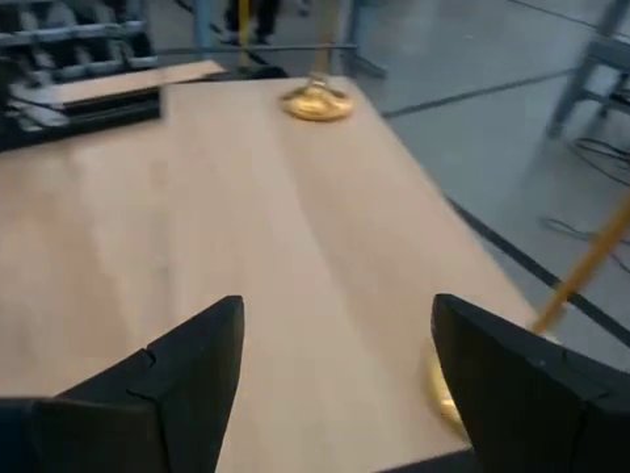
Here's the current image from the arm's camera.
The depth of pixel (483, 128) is 251.8 cm.
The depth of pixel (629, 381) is 6.5 cm.
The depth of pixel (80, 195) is 50.6 cm.
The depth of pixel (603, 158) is 239.2 cm.
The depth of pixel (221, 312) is 9.3 cm.
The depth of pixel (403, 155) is 35.8 cm.
